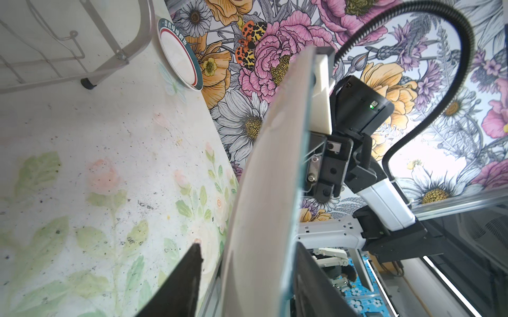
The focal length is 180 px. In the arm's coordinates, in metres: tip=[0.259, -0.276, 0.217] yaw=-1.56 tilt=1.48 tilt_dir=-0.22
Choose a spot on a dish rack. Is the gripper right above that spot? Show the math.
Dish rack: at (126, 53)
Spot straight below the gripper: (12, 297)
Offset right in the picture ≈ -0.100 m (as if seen from straight overhead; perspective puts the point's pixel right of the landing spot)
Offset up in the picture ≈ 0.219 m
Picture right, in the arm's axes = (cos(yaw), sin(yaw)) = (cos(-1.56), sin(-1.56)) = (0.011, -1.000)
Picture up, in the arm's axes = (-sin(yaw), cos(yaw)) = (1.000, 0.011)
Move = offset right × picture right + offset up × picture up = -0.100 × (0.011, -1.000) + 0.219 × (1.000, 0.011) = (0.218, 0.102) m
New position = tip + move = (0.259, -0.276) + (0.218, 0.102) = (0.477, -0.174) m
Distance to move = √(0.218² + 0.102²) = 0.241 m
Lined up (within 0.02 m)? 0.241 ≥ 0.02, so no
